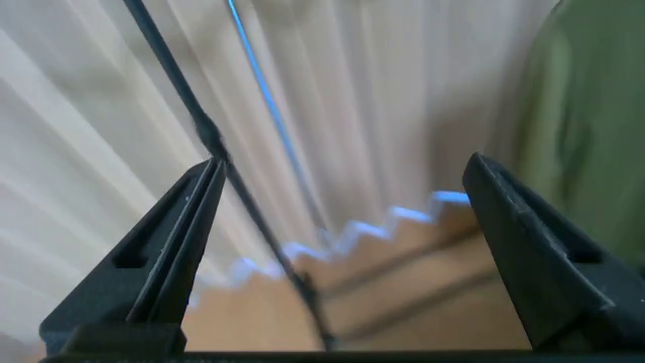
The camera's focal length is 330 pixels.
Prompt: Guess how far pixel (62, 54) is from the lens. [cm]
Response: about 62.6 cm

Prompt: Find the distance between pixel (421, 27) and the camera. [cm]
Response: about 78.8 cm

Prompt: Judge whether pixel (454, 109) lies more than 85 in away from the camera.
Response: no

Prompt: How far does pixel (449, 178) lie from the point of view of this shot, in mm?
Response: about 1195 mm

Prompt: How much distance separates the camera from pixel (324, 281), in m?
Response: about 1.177 m

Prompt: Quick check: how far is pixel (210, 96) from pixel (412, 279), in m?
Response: about 0.854 m

